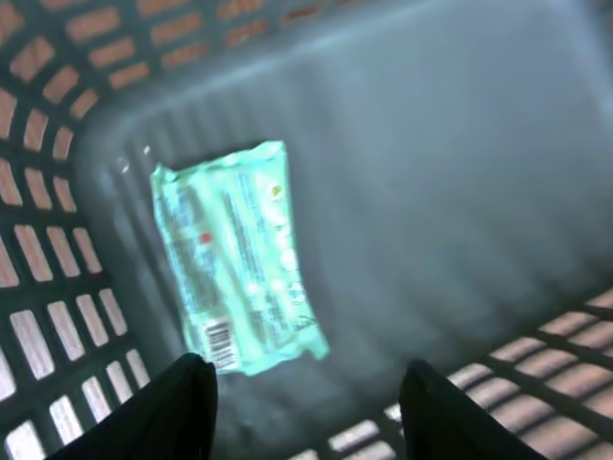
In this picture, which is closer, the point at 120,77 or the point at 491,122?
the point at 120,77

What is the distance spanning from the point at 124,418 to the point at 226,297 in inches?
6.55

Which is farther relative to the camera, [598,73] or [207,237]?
[598,73]

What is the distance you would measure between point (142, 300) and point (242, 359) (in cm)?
6.8

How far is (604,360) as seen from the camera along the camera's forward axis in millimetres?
205

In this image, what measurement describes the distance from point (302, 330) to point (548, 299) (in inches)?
6.55

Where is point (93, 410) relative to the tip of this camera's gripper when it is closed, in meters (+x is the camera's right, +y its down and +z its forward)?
(-0.086, 0.041, 0.074)

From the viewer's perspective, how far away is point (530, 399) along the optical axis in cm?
20.1

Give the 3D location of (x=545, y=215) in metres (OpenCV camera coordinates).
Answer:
(0.161, -0.010, 0.277)

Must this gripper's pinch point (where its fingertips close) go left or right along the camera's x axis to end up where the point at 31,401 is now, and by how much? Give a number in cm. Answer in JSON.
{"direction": "left", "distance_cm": 9.3}

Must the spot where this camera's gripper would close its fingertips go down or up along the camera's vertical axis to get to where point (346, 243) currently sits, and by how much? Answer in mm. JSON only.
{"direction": "up", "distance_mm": 25}

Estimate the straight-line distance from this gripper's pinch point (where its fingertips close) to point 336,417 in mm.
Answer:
173

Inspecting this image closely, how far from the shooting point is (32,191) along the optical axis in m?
0.191

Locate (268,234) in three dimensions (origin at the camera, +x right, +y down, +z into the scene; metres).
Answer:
(-0.021, 0.003, 0.234)

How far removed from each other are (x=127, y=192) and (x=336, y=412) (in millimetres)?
182

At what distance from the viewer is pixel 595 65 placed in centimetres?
28.6

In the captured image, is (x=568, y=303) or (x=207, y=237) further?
(x=568, y=303)

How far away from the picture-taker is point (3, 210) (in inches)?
6.58

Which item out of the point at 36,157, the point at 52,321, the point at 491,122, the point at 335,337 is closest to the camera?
the point at 52,321

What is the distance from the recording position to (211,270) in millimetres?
227

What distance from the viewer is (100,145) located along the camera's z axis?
0.802 ft

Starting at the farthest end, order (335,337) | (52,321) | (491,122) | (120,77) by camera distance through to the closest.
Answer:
(491,122) > (335,337) > (120,77) > (52,321)

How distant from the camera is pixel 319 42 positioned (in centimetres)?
26.4

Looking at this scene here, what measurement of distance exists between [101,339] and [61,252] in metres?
0.045

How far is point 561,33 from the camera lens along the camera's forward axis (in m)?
0.287

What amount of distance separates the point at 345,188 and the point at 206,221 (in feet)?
0.296

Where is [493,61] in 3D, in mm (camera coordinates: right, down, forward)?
(127, -114, 281)
